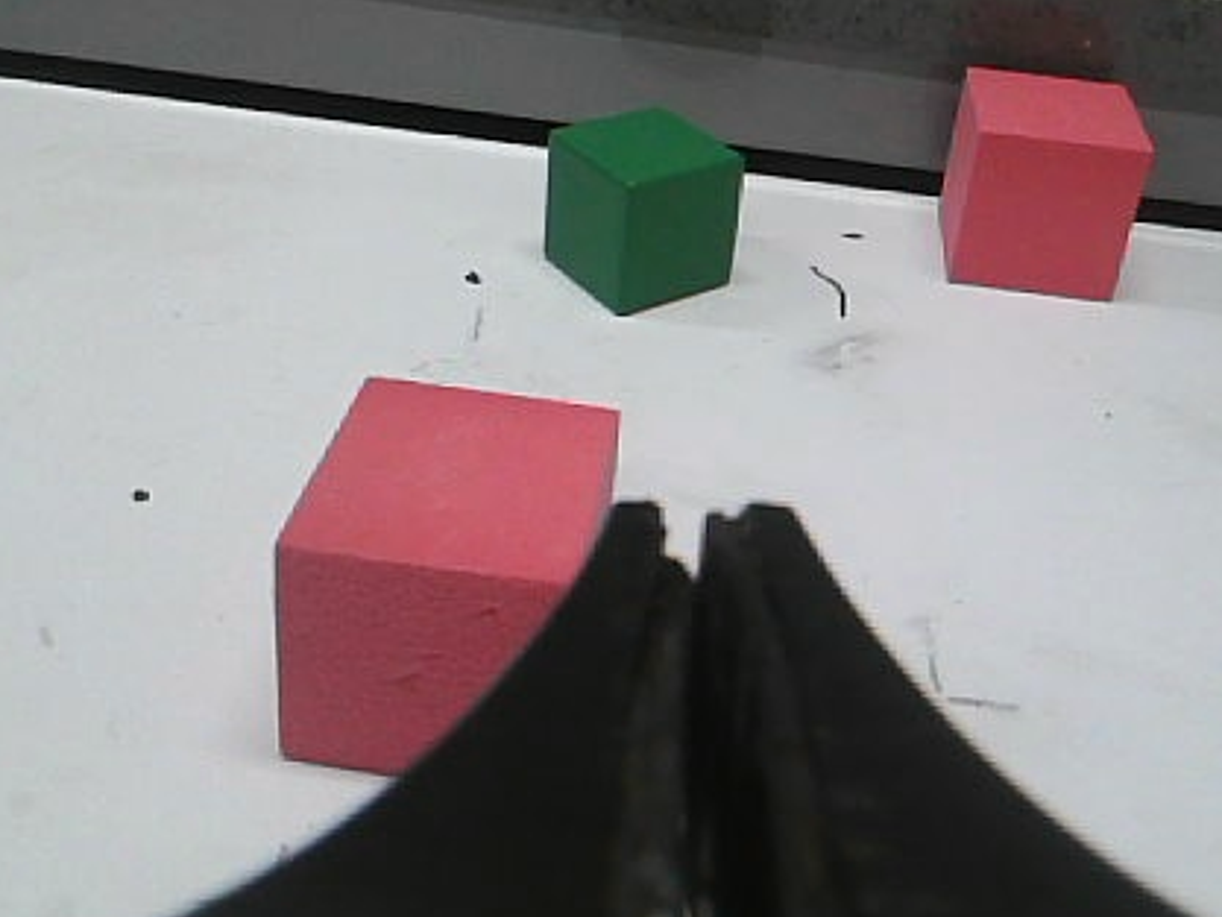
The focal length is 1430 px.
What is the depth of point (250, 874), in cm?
29.3
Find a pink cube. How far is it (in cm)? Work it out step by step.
Location: (1050, 153)
Opposite edges: (1033, 288), (1060, 76)
Apparent size = √((1060 − 1033)² + (288 − 76)²) = 214 px
Actual size ≈ 8.0 cm
Depth = focal length × actual size ÷ apparent size = 1430 × 8.0 ÷ 214 = 53.5 cm
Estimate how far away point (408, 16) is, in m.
0.564
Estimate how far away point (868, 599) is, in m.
0.370
